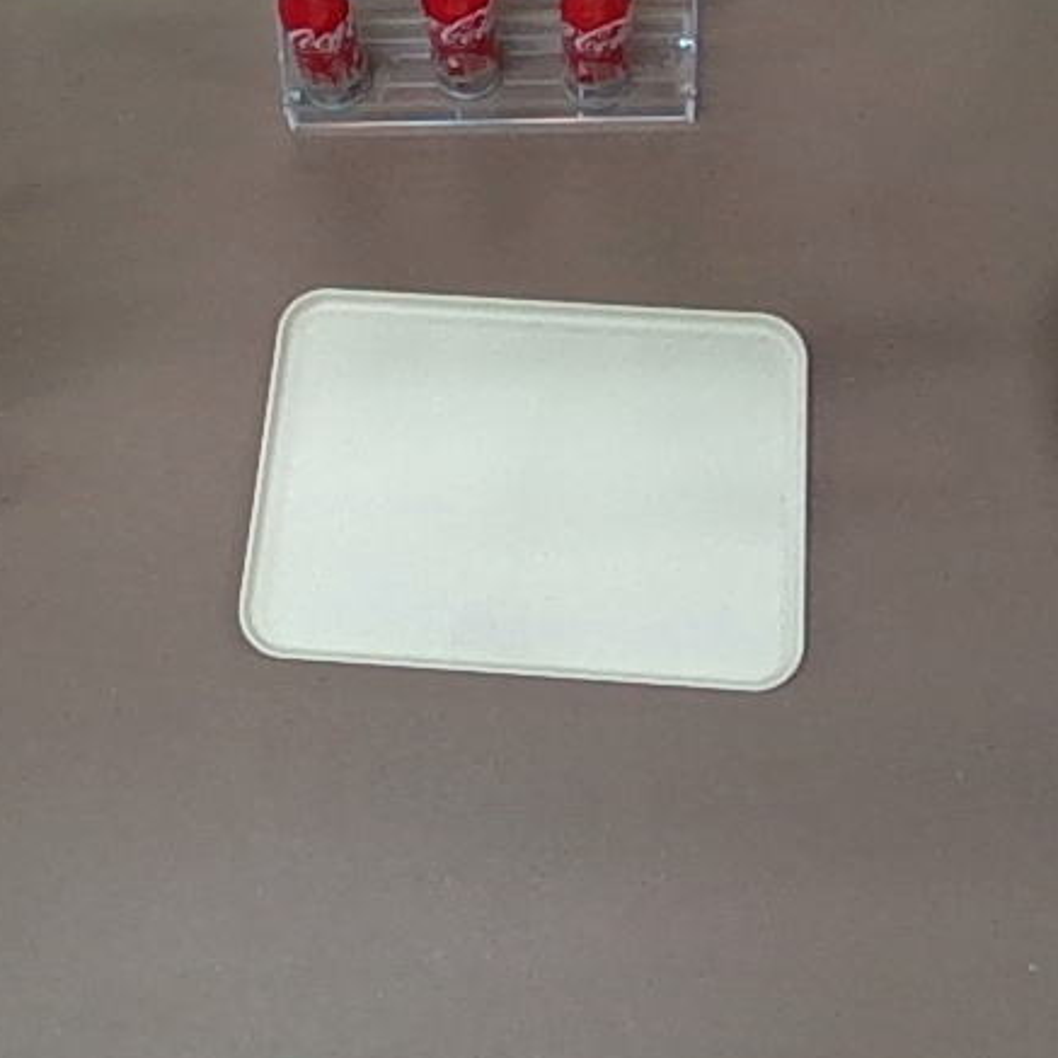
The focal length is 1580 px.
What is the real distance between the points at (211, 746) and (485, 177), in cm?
44.7
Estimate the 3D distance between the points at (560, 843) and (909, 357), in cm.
40.9
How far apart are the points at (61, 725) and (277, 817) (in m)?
0.16
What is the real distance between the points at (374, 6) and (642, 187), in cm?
26.2
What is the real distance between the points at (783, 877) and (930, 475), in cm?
28.3
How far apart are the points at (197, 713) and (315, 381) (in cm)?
24.0
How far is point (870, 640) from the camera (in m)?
1.04
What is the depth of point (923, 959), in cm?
96.8
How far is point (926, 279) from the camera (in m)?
1.14
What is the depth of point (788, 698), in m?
1.03
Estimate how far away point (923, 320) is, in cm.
112.3
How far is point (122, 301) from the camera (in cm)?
115.7
